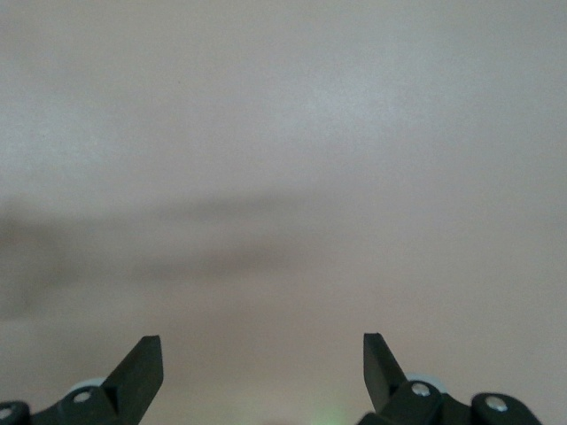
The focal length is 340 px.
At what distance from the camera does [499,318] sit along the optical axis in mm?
616

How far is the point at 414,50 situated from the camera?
1.743 ft

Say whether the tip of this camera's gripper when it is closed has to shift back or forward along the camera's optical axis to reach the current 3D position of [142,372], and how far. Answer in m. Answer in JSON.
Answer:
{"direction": "back", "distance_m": 0.035}

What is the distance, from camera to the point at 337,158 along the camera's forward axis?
0.567m

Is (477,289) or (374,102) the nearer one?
(374,102)

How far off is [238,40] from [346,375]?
0.620 metres

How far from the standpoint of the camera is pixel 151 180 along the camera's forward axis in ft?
1.913

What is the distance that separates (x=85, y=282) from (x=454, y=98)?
710 mm

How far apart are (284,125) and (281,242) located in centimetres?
19.8

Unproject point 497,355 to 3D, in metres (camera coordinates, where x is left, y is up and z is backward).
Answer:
(-0.393, -0.263, -0.630)

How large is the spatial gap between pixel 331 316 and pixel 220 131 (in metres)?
0.380

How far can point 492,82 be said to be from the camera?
537 mm

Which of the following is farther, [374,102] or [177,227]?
[177,227]

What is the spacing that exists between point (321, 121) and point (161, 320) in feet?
1.492

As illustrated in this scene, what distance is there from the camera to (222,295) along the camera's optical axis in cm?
61.9

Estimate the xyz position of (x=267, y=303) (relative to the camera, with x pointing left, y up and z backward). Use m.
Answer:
(0.034, -0.162, -0.620)

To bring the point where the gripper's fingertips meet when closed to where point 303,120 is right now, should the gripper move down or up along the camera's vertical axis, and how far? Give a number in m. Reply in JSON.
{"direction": "up", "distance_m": 0.211}

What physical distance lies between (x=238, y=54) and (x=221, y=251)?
328 millimetres

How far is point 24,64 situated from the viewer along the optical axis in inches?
21.60

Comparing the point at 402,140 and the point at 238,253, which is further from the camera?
the point at 238,253

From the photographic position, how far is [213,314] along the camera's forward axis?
0.626 meters

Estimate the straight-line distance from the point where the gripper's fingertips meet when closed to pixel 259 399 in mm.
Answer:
582

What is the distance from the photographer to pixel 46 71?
550 mm

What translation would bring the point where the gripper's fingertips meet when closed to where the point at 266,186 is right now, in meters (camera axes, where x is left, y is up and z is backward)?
(0.022, 0.106, -0.416)

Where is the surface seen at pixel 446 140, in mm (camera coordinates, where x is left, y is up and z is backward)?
(-262, 120, -557)
